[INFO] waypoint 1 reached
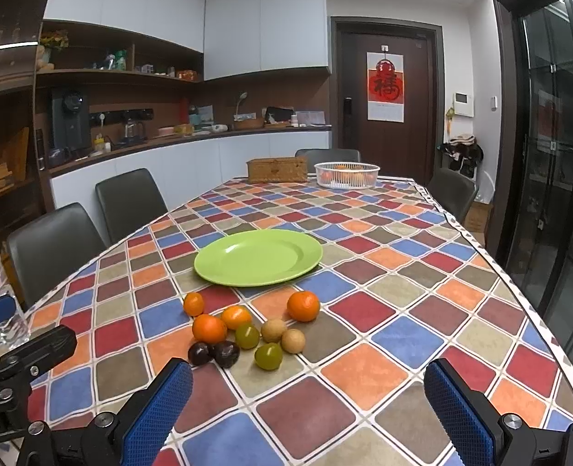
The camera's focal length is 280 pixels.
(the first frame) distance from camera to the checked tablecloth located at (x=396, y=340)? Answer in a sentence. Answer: Seen from the camera, the checked tablecloth located at (x=396, y=340) lies at a depth of 11.3 in.
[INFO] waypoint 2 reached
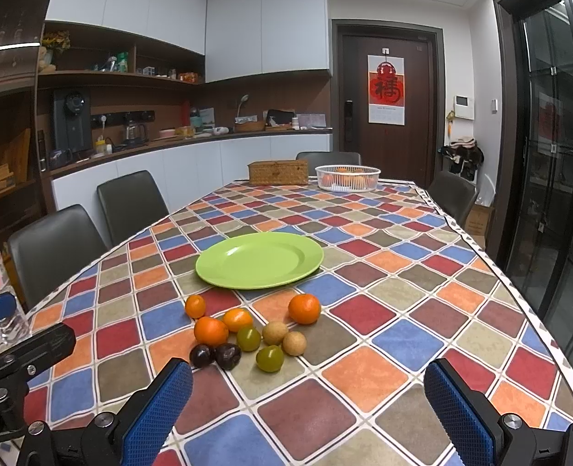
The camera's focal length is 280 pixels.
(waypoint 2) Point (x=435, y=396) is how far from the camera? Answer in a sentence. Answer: Point (x=435, y=396) has a depth from the camera of 3.3 in.
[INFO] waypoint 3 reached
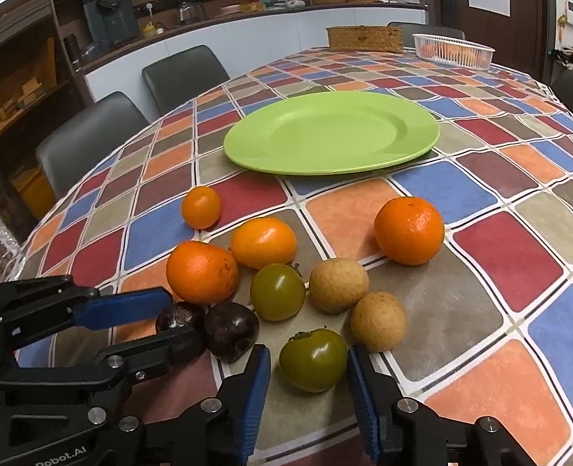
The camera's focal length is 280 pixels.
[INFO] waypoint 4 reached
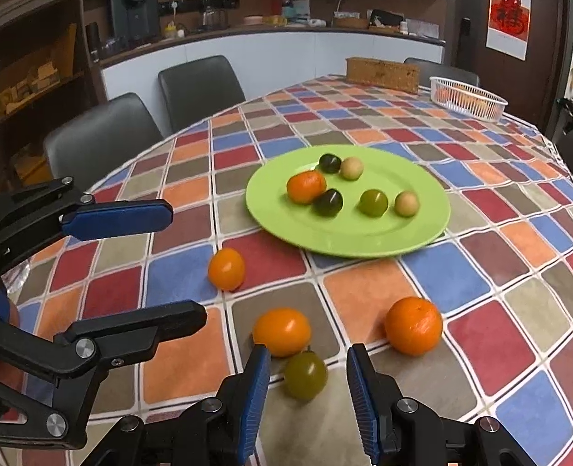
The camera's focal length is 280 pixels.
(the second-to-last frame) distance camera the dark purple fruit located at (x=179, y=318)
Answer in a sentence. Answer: By my estimate, the dark purple fruit located at (x=179, y=318) is 5.2 in from the camera.
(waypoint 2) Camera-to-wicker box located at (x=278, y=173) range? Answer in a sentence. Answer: The camera sees the wicker box located at (x=278, y=173) at a depth of 47.1 in.
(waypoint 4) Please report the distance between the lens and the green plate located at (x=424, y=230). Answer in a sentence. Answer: The green plate located at (x=424, y=230) appears at a camera distance of 9.4 in.
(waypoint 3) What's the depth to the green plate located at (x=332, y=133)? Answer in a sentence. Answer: Relative to the camera, the green plate located at (x=332, y=133) sits at a depth of 11.2 in.
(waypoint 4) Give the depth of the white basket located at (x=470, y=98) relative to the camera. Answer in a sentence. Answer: In camera coordinates, the white basket located at (x=470, y=98) has a depth of 24.5 in.
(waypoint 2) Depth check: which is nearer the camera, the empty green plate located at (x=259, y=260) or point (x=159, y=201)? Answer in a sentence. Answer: Comparing the empty green plate located at (x=259, y=260) with point (x=159, y=201), the nearer to the camera is the empty green plate located at (x=259, y=260).
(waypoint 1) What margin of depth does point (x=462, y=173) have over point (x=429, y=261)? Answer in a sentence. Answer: The distance from the camera to point (x=462, y=173) exceeds that to point (x=429, y=261) by 57.7 in.
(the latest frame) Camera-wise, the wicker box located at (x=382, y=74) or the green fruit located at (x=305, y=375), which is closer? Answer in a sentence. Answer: When the wicker box located at (x=382, y=74) and the green fruit located at (x=305, y=375) are compared by distance to the camera, the closer is the green fruit.
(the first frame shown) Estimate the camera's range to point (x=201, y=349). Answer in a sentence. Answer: The distance from the camera to point (x=201, y=349) is 10.4 in.
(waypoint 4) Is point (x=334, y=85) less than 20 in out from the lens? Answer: Nope.
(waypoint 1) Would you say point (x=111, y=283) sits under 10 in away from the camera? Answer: Nope.
